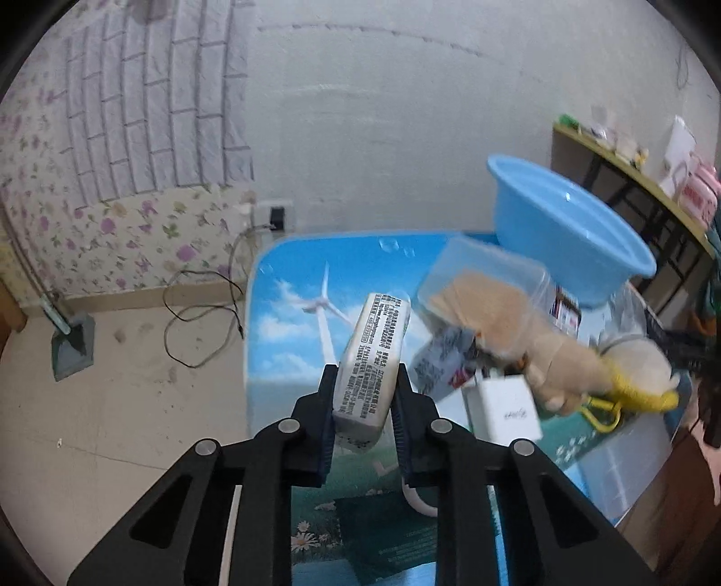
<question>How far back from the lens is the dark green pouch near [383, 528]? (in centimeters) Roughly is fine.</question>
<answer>11 centimeters</answer>
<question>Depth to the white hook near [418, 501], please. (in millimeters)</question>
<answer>117 millimeters</answer>
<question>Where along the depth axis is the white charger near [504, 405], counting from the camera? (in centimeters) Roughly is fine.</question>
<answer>14 centimeters</answer>
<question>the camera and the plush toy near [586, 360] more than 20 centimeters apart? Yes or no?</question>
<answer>No</answer>
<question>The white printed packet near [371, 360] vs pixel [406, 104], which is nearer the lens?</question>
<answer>The white printed packet near [371, 360]</answer>
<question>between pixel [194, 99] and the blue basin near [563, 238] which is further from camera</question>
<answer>Pixel [194, 99]</answer>
